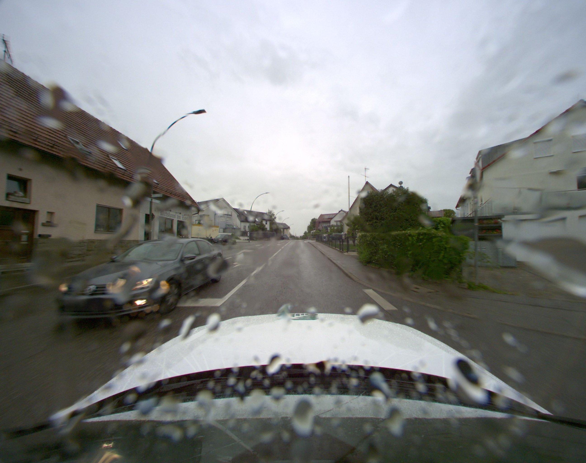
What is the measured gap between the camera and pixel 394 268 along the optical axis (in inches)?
297

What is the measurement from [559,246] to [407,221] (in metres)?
7.66

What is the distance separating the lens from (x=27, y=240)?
9183mm

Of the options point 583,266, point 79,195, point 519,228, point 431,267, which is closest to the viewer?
point 431,267

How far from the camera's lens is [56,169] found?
33.1ft

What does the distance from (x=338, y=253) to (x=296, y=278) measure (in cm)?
724

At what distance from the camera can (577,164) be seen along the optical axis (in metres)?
14.3

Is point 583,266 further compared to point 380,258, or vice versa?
point 583,266

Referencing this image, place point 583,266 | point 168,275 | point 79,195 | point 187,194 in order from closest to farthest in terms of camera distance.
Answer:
1. point 168,275
2. point 583,266
3. point 79,195
4. point 187,194

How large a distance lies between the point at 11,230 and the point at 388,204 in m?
16.0

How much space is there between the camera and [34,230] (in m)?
9.40

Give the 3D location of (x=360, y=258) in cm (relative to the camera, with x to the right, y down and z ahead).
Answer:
(279, 125, 966)

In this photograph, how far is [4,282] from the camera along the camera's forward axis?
7.08 meters

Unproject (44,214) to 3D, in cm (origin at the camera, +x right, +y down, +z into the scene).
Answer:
(-1104, -66, 959)

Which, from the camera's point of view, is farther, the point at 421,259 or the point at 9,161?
the point at 9,161

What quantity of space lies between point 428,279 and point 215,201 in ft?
178

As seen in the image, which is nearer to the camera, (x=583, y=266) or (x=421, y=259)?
(x=421, y=259)

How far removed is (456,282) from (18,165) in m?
16.1

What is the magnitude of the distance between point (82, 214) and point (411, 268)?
15374mm

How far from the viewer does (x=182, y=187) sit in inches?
920

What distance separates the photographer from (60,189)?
33.5 feet

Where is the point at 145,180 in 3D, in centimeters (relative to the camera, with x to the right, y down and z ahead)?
(-1058, -341, 1530)

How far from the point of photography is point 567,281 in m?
6.46
